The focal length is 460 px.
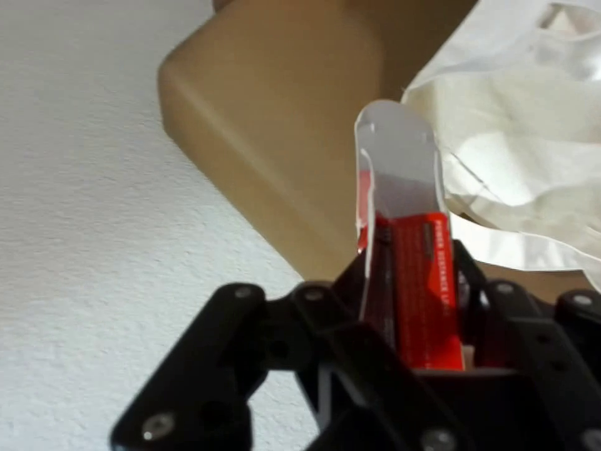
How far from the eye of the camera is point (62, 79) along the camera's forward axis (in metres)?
0.66

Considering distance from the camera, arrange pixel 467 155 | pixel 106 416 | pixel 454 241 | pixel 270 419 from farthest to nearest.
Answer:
pixel 106 416 → pixel 467 155 → pixel 454 241 → pixel 270 419

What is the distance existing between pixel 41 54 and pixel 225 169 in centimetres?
35.5

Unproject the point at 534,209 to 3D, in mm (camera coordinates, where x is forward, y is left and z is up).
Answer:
(385, -202, 14)

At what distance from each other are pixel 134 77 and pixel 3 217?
25.5cm

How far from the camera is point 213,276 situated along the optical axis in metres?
0.55

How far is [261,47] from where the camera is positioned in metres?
0.50

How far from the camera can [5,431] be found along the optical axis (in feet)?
1.51

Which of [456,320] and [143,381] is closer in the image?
[456,320]

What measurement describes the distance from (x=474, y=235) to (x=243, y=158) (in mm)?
247

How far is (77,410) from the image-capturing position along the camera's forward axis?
47.2 cm

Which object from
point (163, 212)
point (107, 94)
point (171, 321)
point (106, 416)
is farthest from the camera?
point (107, 94)

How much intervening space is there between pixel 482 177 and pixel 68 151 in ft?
1.65

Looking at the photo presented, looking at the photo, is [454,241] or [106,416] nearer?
[454,241]

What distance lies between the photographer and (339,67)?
480mm

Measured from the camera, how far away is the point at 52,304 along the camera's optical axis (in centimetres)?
51.7

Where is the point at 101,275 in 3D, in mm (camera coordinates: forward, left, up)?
(535, 224, -56)

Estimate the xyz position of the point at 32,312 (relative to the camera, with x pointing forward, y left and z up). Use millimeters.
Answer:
(511, 286, -93)

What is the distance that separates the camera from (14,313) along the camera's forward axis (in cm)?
50.9

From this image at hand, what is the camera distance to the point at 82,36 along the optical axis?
2.284 ft

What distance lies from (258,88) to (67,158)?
0.28 m

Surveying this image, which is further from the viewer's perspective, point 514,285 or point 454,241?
point 454,241

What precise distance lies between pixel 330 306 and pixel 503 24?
310 millimetres
